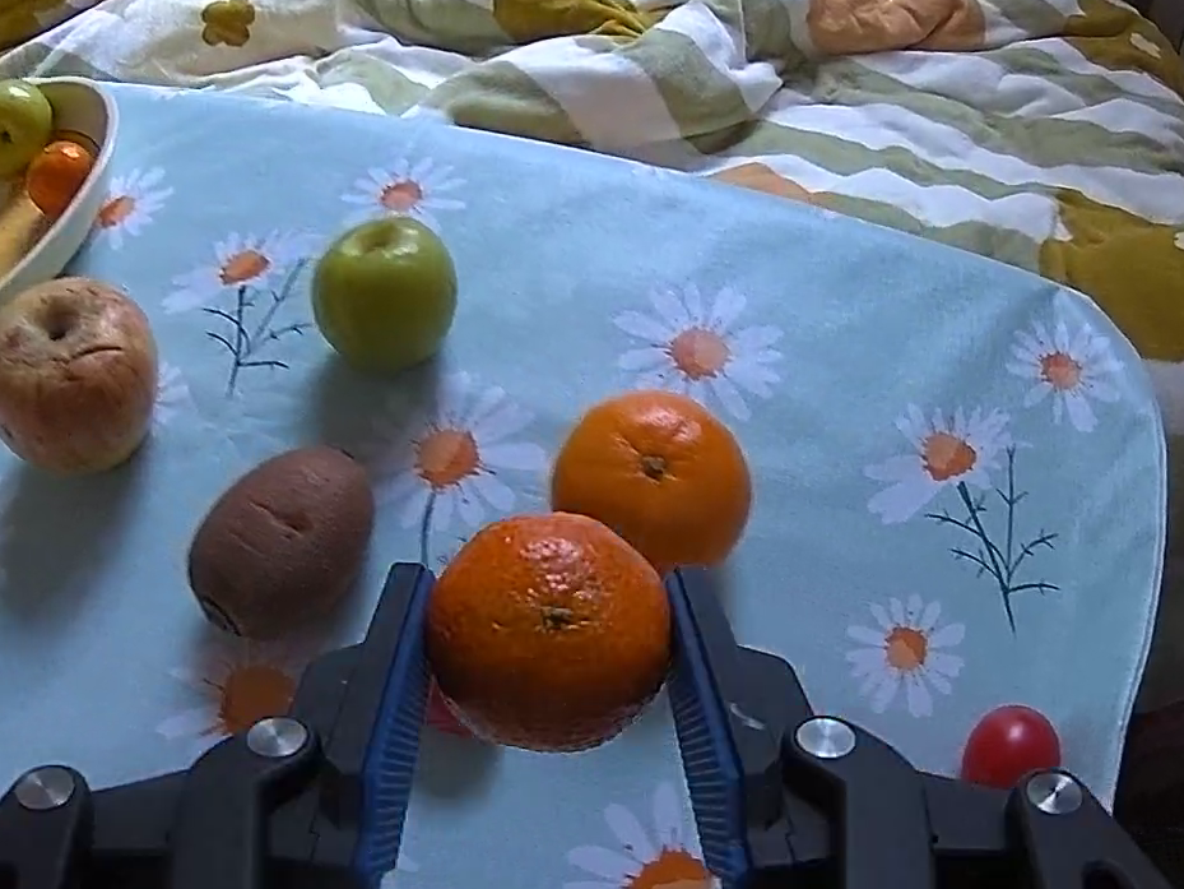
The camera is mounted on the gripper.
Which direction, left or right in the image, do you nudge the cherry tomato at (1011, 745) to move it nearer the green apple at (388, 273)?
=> Left
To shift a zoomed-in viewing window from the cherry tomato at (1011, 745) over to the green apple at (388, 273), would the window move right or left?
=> Left
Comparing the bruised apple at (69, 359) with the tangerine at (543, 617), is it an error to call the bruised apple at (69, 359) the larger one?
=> No
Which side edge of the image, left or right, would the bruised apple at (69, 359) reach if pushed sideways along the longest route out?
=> Right
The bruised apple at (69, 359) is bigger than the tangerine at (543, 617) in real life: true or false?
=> True
